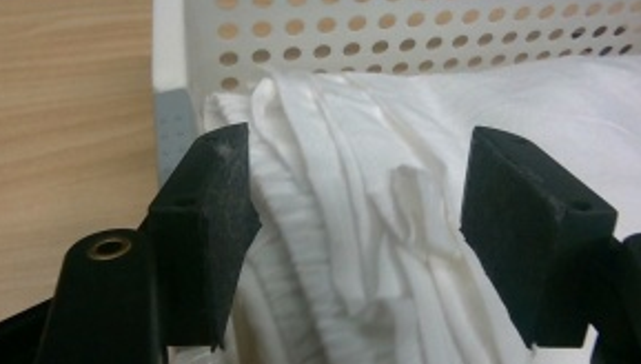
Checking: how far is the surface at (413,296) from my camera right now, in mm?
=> roughly 158mm
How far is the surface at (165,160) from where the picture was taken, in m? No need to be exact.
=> roughly 0.13m
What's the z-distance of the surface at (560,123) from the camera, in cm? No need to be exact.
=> roughly 20cm
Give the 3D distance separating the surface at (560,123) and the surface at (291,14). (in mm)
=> roughly 124mm
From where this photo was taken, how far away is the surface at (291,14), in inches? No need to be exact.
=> roughly 8in
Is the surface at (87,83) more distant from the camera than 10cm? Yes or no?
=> yes
